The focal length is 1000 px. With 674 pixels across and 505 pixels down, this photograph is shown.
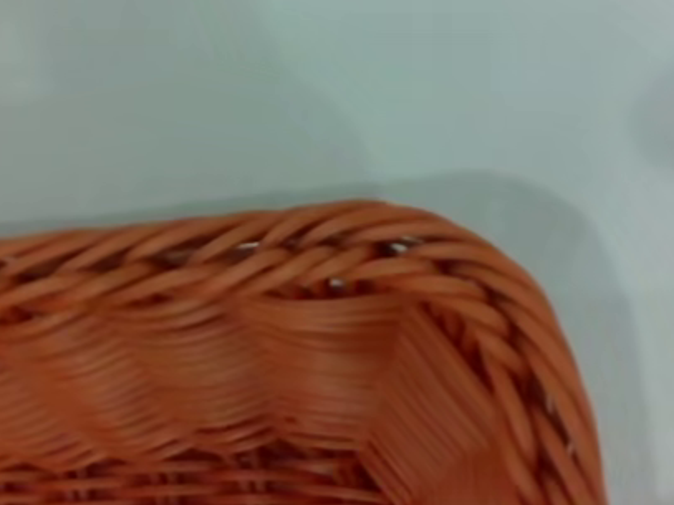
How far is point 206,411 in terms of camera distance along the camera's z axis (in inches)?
9.32

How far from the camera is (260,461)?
0.248 metres

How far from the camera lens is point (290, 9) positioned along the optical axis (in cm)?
27.4

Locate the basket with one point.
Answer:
(247, 346)

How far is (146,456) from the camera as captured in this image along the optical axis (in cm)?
24.6

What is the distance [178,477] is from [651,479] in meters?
0.118

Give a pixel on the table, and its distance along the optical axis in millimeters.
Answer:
[247,17], 274 millimeters

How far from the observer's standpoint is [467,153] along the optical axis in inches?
10.53

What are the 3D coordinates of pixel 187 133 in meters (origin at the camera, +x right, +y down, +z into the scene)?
(-0.040, -0.032, 0.267)

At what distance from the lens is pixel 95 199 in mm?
265

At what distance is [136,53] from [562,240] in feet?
0.408

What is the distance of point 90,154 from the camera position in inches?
10.50

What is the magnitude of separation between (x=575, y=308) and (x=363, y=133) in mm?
71

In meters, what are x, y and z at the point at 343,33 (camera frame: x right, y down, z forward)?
(0.002, -0.059, 0.273)

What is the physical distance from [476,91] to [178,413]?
0.115m

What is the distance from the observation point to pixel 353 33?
27.3 cm
